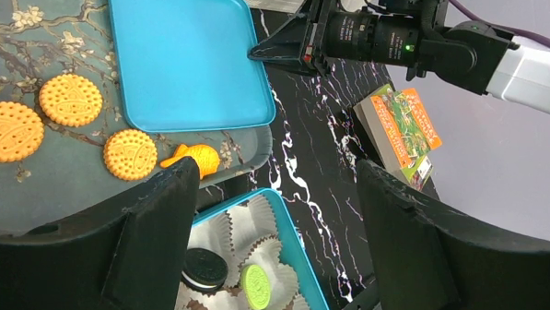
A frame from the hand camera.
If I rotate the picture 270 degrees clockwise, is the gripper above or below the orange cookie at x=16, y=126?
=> Above.
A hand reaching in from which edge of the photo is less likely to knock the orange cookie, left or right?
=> Right.
